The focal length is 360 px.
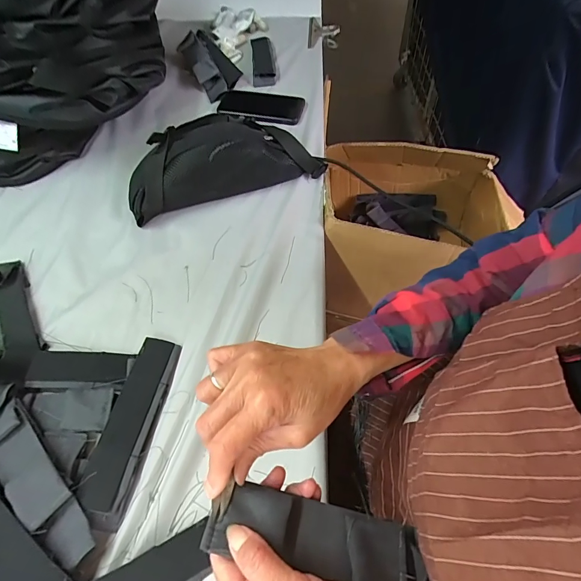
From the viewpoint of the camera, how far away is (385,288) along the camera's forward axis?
591 millimetres

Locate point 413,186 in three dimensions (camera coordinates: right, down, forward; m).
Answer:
(0.342, -0.290, 0.996)

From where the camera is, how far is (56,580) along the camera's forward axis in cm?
31.2

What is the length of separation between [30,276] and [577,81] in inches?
45.08

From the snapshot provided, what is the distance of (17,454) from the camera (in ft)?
1.20

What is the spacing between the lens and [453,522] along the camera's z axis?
8.21 inches

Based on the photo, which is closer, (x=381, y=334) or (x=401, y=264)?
(x=381, y=334)

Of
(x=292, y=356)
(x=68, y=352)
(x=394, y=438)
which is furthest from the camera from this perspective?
(x=68, y=352)

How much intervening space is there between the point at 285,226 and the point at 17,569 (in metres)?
0.47

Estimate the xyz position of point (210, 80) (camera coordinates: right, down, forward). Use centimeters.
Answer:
(-15.8, -41.6, 71.1)

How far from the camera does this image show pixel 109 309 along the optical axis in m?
0.49

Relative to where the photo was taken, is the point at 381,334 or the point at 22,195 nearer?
the point at 381,334

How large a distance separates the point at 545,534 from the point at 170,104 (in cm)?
80.1

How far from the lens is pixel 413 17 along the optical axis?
4.358 ft

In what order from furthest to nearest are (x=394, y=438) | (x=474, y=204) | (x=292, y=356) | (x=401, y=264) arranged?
(x=474, y=204)
(x=401, y=264)
(x=394, y=438)
(x=292, y=356)

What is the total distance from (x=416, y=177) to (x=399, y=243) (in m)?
0.54

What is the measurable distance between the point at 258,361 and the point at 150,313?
277 mm

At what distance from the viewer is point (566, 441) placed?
0.17m

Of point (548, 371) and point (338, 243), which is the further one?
point (338, 243)

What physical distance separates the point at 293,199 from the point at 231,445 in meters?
0.42

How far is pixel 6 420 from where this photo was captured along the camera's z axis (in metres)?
0.38

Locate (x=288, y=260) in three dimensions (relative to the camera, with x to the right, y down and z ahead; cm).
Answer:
(-0.3, -4.3, 51.8)

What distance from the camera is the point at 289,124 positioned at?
0.66 metres
